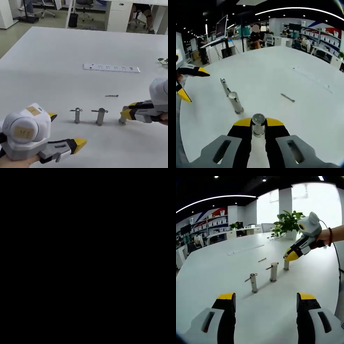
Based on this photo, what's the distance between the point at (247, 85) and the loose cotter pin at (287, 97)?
About 14.6cm.

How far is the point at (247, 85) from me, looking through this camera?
About 26.7cm.

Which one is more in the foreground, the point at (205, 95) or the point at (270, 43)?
The point at (205, 95).

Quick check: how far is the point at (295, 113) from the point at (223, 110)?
About 19.9cm.

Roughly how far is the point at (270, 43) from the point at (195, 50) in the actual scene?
About 437.1cm.

